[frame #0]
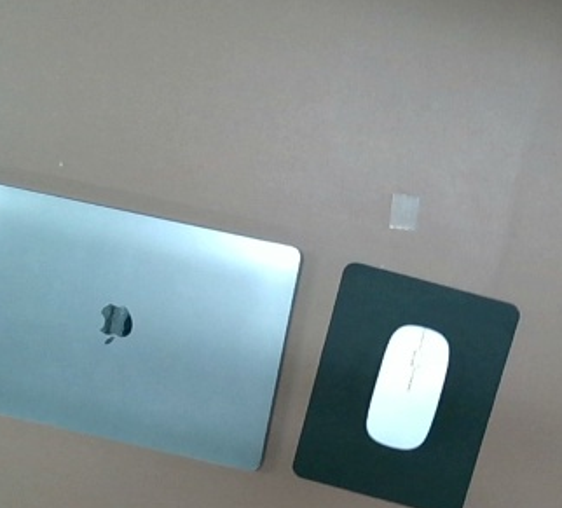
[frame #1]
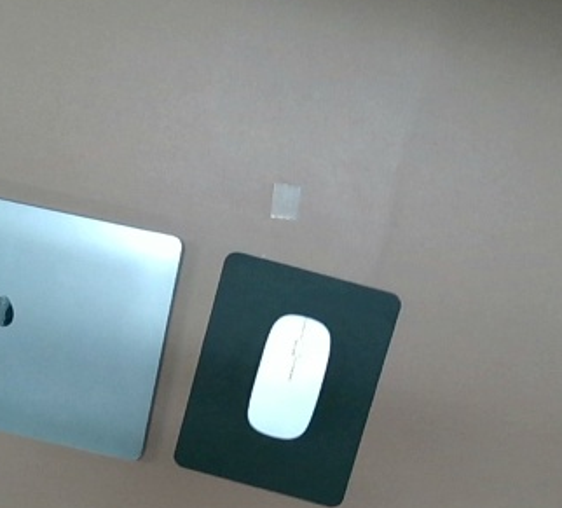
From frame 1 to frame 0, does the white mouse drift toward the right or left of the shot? right
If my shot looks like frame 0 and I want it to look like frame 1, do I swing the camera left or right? right
